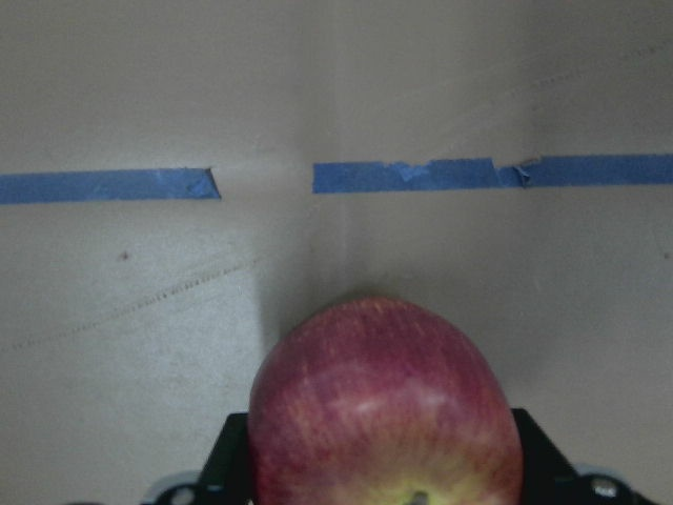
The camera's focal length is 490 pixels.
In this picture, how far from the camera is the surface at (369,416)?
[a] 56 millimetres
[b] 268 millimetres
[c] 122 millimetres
c
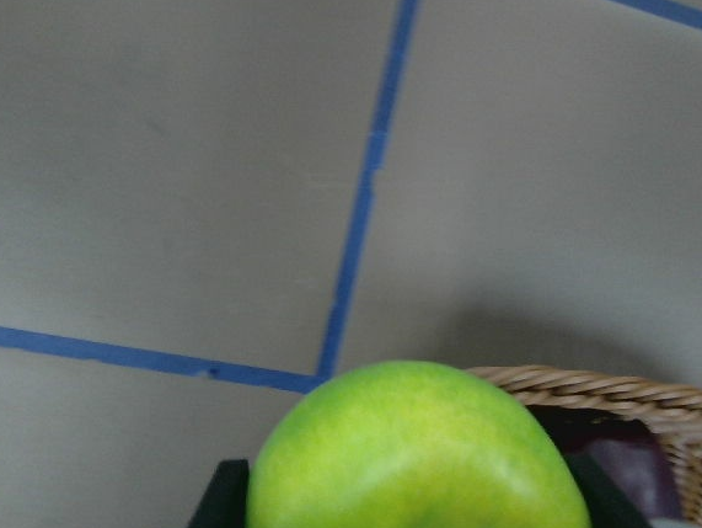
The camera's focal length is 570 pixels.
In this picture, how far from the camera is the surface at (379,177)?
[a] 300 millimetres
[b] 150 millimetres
a
